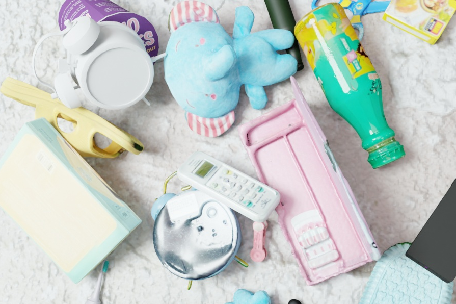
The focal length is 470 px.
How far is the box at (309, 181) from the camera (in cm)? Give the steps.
Opposite edges: (291, 77), (377, 260)
Physical size ≈ 24.6 cm
Apparent size = √((377 − 291)² + (260 − 77)²) = 202 px
Depth = focal length × physical size ÷ apparent size = 470 × 24.6 ÷ 202 = 57.2 cm
